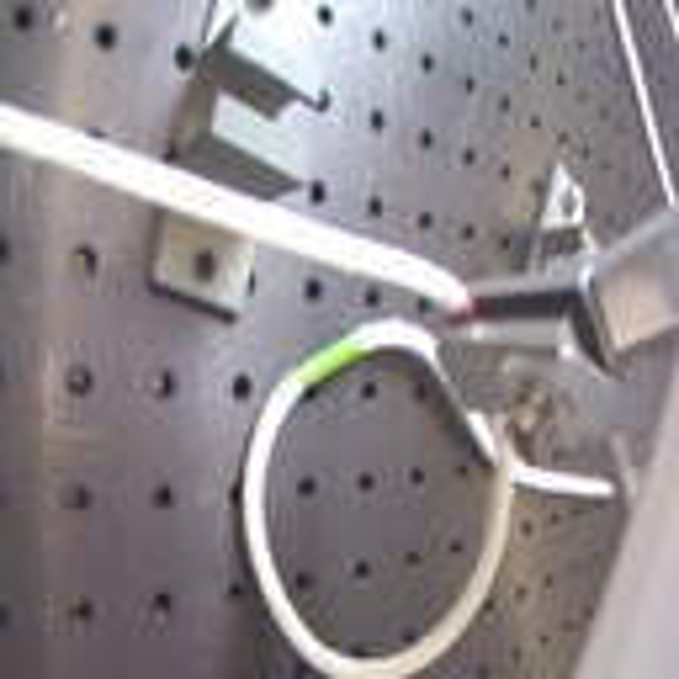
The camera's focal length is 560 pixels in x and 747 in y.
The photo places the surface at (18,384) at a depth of 13 centimeters.
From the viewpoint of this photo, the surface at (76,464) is 13 centimeters away.
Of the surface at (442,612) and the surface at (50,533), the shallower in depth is the surface at (50,533).
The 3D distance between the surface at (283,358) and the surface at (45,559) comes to 8 centimeters.
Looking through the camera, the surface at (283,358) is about 17 centimeters away.
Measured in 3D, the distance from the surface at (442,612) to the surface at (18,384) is 17 centimeters.
